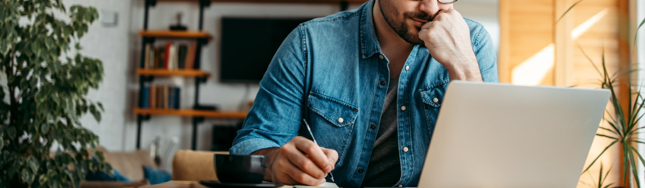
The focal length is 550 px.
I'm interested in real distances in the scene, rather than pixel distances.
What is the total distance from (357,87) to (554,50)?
123 inches

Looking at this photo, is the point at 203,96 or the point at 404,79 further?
the point at 203,96

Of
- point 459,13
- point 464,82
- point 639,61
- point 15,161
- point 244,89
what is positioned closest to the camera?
point 464,82

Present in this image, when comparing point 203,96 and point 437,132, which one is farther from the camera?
point 203,96

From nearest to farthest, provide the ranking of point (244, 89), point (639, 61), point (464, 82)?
point (464, 82) → point (639, 61) → point (244, 89)

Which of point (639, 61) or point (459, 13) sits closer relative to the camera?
point (459, 13)

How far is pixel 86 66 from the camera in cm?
315

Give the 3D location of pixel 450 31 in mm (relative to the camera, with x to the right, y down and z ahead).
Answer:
(270, -132, 1140)

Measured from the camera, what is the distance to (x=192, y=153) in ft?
6.39

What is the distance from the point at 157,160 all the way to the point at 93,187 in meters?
2.27

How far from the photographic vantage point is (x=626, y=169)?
197 centimetres

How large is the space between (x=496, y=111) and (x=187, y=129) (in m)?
5.02

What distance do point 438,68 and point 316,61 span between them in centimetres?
29

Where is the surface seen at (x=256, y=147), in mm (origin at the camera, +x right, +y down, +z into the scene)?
(-125, 102, 1054)

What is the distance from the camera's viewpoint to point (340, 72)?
1.28m

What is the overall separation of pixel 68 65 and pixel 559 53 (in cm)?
323

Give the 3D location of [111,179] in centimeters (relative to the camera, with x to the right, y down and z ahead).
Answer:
(-118, 48, 315)

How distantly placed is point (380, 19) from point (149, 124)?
177 inches

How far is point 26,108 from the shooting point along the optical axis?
116 inches

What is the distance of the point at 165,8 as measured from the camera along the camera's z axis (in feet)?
18.0

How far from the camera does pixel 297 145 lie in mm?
813

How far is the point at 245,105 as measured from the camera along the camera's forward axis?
5327 millimetres

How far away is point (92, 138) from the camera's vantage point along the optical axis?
318 centimetres
